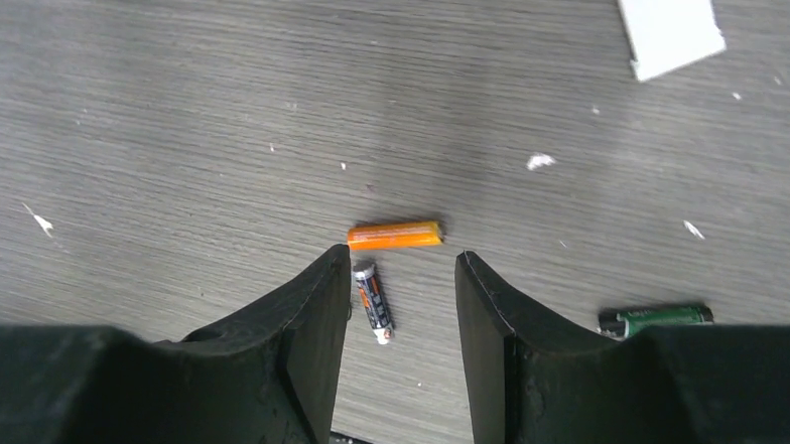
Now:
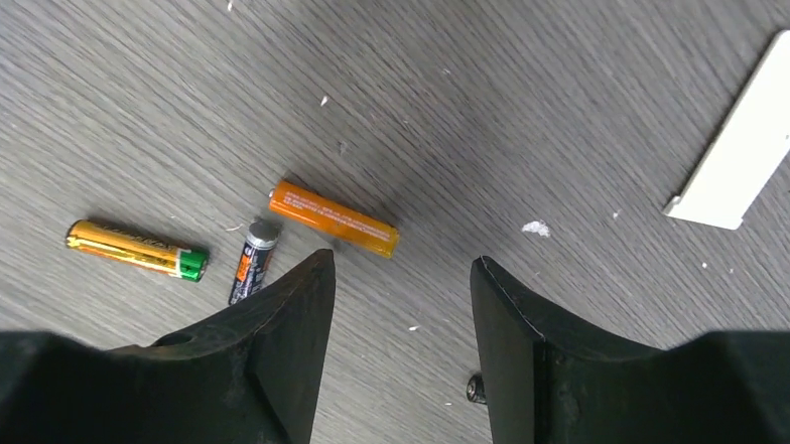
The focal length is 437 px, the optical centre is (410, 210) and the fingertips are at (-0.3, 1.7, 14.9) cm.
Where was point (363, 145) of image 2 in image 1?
[382, 178]
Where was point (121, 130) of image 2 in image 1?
[267, 246]
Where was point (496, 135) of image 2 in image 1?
[452, 117]
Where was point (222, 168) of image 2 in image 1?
[322, 240]
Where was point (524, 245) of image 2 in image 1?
[541, 179]
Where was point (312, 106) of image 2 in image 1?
[340, 173]
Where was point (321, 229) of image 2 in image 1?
[387, 246]
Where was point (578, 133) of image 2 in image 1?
[507, 75]
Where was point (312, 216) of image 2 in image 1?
[375, 240]
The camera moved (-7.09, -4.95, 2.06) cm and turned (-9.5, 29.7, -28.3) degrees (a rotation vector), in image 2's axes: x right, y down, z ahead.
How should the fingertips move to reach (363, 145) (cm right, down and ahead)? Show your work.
Same point in image 1: (382, 178)
Lens distortion: small
Corrected for the turn = (382, 178) rotated by (9.5, -29.7, 28.3) degrees = (173, 17)
Shift in x = 173 − 363 = -190 px
Pixels from centre = 173 − 410 = -237 px
Depth = (focal length × move right − pixels from centre × move ahead) / shift = (437 × (-7.09) − (-237) × 2.06) / (-190) = (-3098.33 − (-488.22)) / (-190) = -2610.11 / (-190) = 13.7 cm
Right of the camera = (x − centre x) × depth / focal length = (363 − 410) × 13.7 / 437 = -1.5 cm
Down from the camera = (y − centre y) × depth / focal length = (145 − 210) × 13.7 / 437 = -2.0 cm
From the fingertips = (right, down, depth) − fingertips = (-1.5, -2.0, 13.7) − (-0.3, 1.7, 14.9) = (-1.2, -3.7, -1.2) cm
Is that point where the fingertips would close? no
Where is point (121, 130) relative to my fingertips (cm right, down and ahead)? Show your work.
Same point in image 1: (267, 246)
Lens distortion: small
Corrected for the turn = (267, 246) rotated by (9.5, -29.7, 28.3) degrees = (-45, -2)
Shift in x = -45 − 121 = -166 px
Pixels from centre = -45 − 410 = -455 px
Depth = (focal length × move right − pixels from centre × move ahead) / shift = (437 × (-7.09) − (-455) × 2.06) / (-166) = (-3098.33 − (-937.3)) / (-166) = -2161.03 / (-166) = 13.0 cm
Right of the camera = (x − centre x) × depth / focal length = (121 − 410) × 13.0 / 437 = -8.6 cm
Down from the camera = (y − centre y) × depth / focal length = (130 − 210) × 13.0 / 437 = -2.4 cm
From the fingertips = (right, down, depth) − fingertips = (-8.6, -2.4, 13.0) − (-0.3, 1.7, 14.9) = (-8.3, -4.1, -1.9) cm
Is that point where the fingertips would close? no
